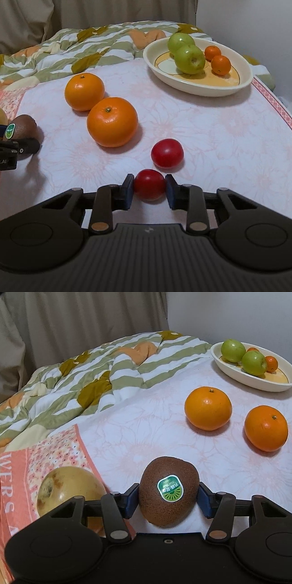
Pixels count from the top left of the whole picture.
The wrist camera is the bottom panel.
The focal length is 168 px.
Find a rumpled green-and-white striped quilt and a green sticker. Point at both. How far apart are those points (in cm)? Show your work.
Rumpled green-and-white striped quilt: at (78, 382), depth ≈ 66.2 cm
Green sticker: at (168, 492), depth ≈ 12.4 cm
Gap in the image plane ≈ 54.3 cm
Depth gap = 66.2 - 12.4 = 53.8 cm
Distance = sqrt(gap in the image plane^2 + depth gap^2) = sqrt(54.3^2 + 53.8^2) = 76.4 cm
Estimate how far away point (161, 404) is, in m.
0.250
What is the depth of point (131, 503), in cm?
11.4
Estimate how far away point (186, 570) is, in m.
0.043
